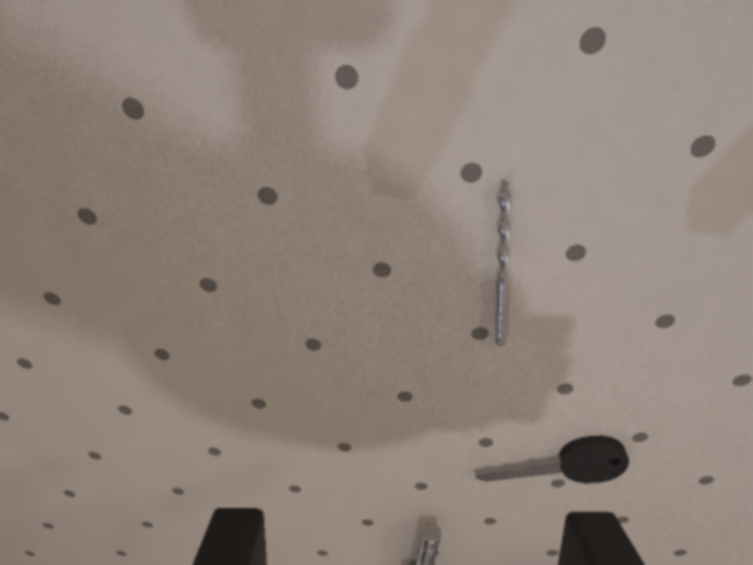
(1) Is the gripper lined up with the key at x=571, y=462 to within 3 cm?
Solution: no
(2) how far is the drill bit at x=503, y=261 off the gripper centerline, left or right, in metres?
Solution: Maybe 0.025 m right.
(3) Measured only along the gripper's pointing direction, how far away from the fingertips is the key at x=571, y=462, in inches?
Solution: 2.5 in.
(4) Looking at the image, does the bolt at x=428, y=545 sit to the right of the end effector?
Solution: yes
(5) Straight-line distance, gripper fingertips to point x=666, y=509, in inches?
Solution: 5.5 in from the fingertips.
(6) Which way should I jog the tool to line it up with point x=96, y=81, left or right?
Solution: Left, I think.
